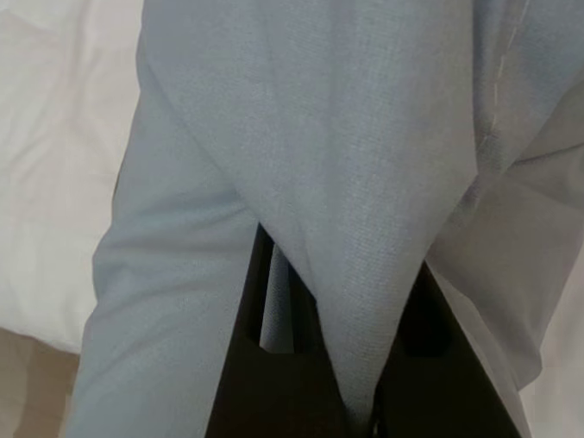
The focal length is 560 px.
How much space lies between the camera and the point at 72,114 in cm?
55.0

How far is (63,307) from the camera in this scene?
20.20 inches

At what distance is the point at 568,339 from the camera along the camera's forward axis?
343 millimetres

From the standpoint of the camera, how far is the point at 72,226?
52.0 centimetres

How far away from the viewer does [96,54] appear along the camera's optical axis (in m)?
0.557

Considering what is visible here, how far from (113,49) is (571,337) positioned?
47.4cm

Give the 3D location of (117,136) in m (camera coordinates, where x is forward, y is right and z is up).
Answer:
(0.521, -0.165, 0.078)

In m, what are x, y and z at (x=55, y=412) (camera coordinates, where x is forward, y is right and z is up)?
(1.176, -0.503, -0.411)

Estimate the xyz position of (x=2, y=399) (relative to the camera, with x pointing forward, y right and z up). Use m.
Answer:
(1.243, -0.653, -0.407)

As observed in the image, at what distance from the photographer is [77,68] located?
563 millimetres

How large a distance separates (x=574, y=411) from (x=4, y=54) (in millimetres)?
642

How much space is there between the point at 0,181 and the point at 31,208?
61mm

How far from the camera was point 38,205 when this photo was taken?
0.542m

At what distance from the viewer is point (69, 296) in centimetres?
51.1

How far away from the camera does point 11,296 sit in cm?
53.9

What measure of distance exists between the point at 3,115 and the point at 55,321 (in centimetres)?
23.8
